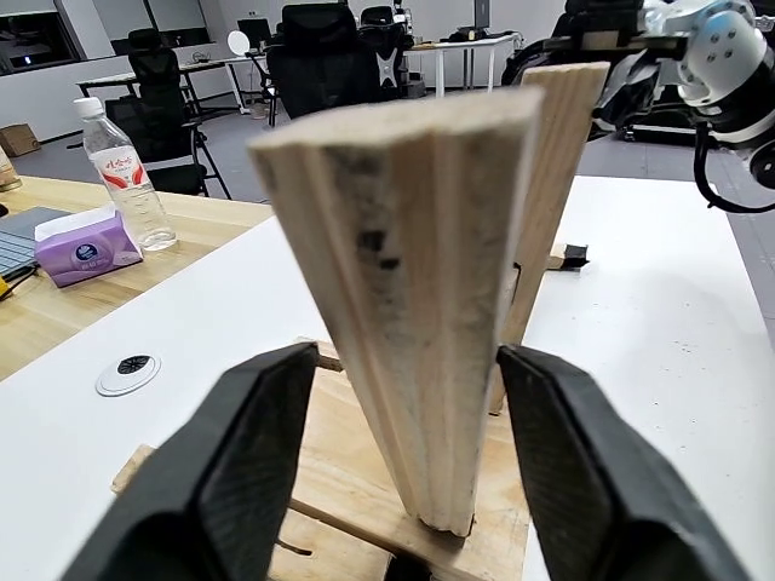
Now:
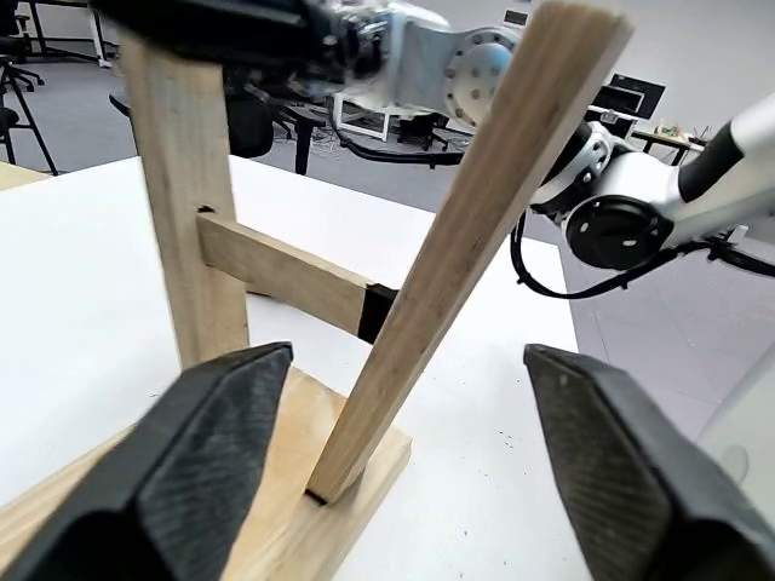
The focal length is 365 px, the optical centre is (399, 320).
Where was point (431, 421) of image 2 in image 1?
[614, 333]
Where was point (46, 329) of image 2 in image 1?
hidden
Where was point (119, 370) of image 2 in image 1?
hidden
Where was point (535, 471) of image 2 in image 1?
[717, 362]
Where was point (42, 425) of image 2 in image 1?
hidden
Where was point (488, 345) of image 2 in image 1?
[655, 276]
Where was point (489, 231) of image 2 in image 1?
moved
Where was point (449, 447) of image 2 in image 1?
[635, 348]
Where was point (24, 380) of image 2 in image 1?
hidden
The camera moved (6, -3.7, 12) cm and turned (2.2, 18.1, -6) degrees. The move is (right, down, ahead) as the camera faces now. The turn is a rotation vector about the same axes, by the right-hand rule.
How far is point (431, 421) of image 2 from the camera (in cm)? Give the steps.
Same point in image 1: (614, 333)
Lens distortion: small
With the camera's turn undone = (614, 333) rotated by (-2.2, -18.1, 6) degrees = (477, 359)
Shift in y = 359 - 421 = -62 px
Pixels from centre = 359 - 320 = 39 px
Depth = (focal length * move down - pixels from centre * move ahead) / shift = (365 * (-3.7) - 39 * 12) / (-62) = (-1350.5 - 468) / (-62) = -1818.5 / (-62) = 29.3 cm
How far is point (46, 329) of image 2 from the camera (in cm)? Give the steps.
Same point in image 1: hidden, so can't triangulate
Depth: about 28.1 cm
